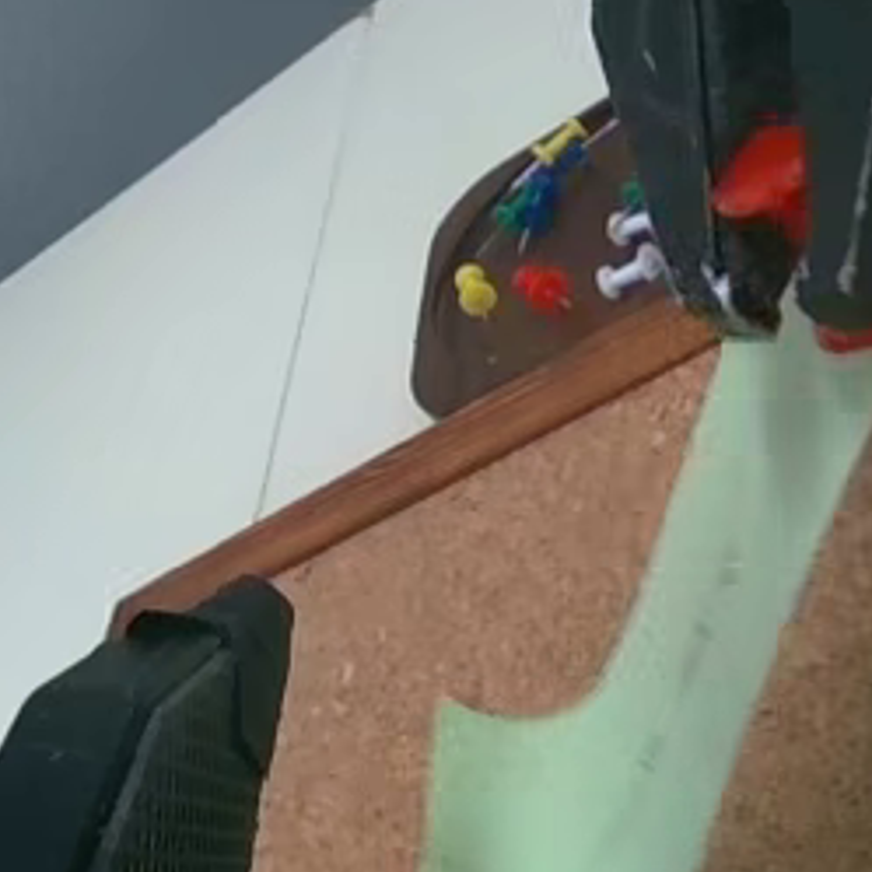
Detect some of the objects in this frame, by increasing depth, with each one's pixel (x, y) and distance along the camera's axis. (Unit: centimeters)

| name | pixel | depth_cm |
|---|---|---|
| brown wooden tray | [457, 362] | 28.9 |
| yellow push pin | [478, 295] | 29.8 |
| blue push pin | [534, 204] | 31.0 |

